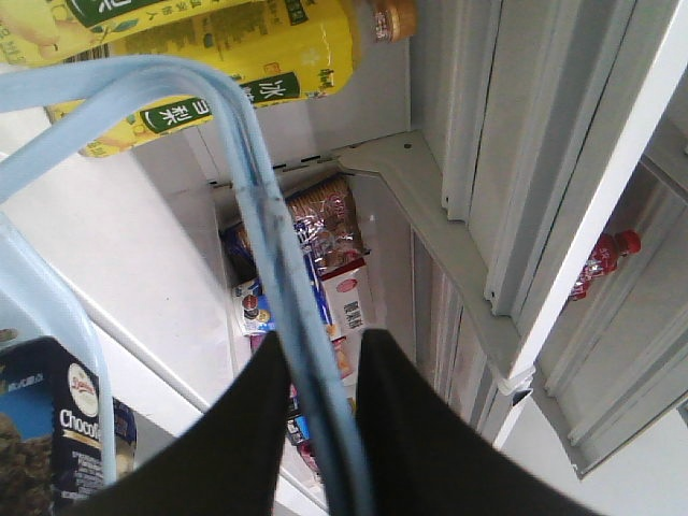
Prompt: What depth does the camera see the point at <540, 68> at? Use cm. Tell me briefly.
Response: Maybe 31.6 centimeters.

Prompt: I'm wondering how far the point at <540, 68> is from the point at <69, 387>. Use cm. Tell me briefly.
Response: Around 30.3 centimeters, point to point.

Prompt: Judging from the image, how far is the point at <71, 158> from the point at <144, 328>? Use cm. Tell me briefly.
Response: Looks like 11.8 centimeters.

Prompt: Is the point at <71, 158> less than 60 centimeters out from the lens?
Response: Yes

Prompt: Find the depth of the point at <97, 148>. Use cm. Tell me briefly.
Response: Looks like 33.3 centimeters.

Prompt: Which one is farther, camera-wise: the point at <532, 206> or the point at <69, 387>? Tell me briefly.
Response: Probably the point at <532, 206>.

Prompt: what's the real distance the point at <97, 148> to the point at <433, 377>
Use cm. Answer in a sentence.
Response: My estimate is 99.7 centimeters.

Prompt: Find the distance between the point at <144, 328> and the camera. Use cm. Tell me briefly.
Response: Approximately 35.3 centimeters.

